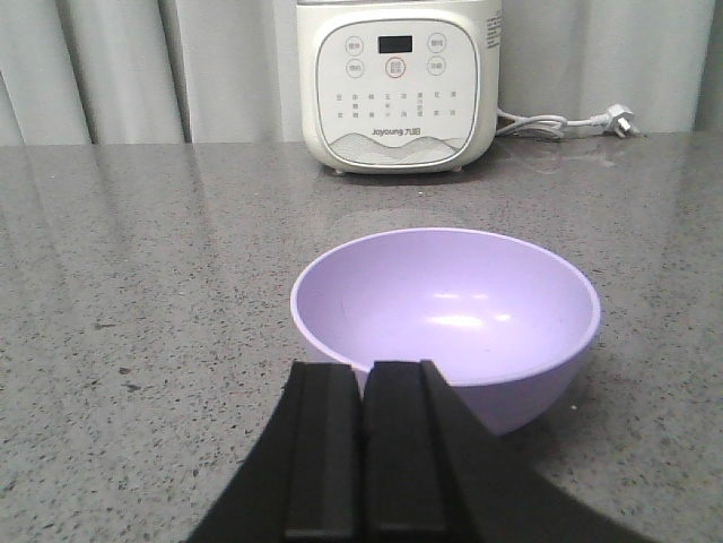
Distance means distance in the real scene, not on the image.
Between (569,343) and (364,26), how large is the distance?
0.356 meters

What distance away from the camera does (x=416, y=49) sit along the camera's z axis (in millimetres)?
498

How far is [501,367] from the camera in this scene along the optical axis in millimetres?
277

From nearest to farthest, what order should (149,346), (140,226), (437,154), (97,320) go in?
(149,346) < (97,320) < (140,226) < (437,154)

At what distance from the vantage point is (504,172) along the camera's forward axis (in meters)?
0.582

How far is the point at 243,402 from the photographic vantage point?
10.98 inches

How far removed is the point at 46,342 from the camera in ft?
1.106

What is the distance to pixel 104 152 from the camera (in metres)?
0.736

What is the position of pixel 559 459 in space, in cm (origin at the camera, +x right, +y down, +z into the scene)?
(8.3, 8.6, 23.7)

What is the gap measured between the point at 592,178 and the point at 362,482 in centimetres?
53.8

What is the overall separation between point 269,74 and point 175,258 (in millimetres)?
373

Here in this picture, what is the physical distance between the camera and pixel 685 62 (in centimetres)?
65.9

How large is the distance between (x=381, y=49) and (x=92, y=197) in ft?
1.067

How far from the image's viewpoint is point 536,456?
0.240 metres

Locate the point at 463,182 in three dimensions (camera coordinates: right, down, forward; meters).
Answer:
(0.102, -0.071, 0.559)

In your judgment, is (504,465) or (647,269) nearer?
(504,465)

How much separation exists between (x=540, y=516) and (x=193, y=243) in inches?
16.77

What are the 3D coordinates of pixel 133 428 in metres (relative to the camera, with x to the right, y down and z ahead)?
(-0.108, 0.083, 0.267)

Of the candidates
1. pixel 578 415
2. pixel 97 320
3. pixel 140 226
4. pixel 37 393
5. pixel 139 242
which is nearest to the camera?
pixel 578 415

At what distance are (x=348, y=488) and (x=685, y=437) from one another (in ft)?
0.743

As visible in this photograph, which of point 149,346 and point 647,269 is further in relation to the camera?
point 647,269

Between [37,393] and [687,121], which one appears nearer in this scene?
[37,393]

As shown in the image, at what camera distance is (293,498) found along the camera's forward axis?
0.073 metres
